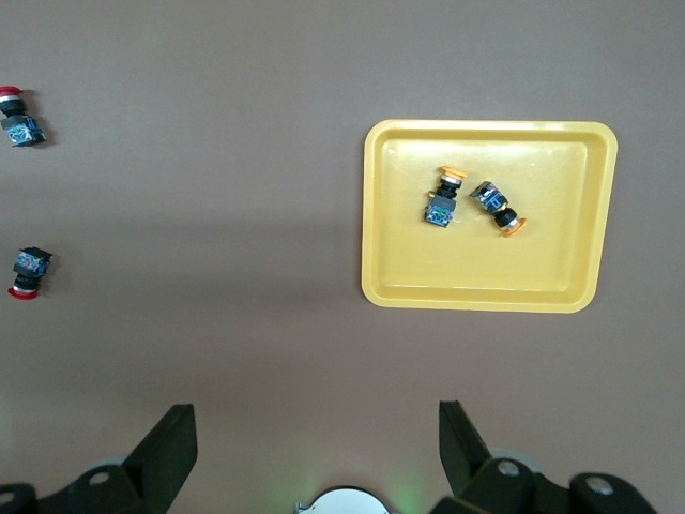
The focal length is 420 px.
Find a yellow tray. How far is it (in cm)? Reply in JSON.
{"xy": [552, 166], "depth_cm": 57.1}
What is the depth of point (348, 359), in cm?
66.1
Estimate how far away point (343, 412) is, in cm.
68.4
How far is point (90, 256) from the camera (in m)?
0.655
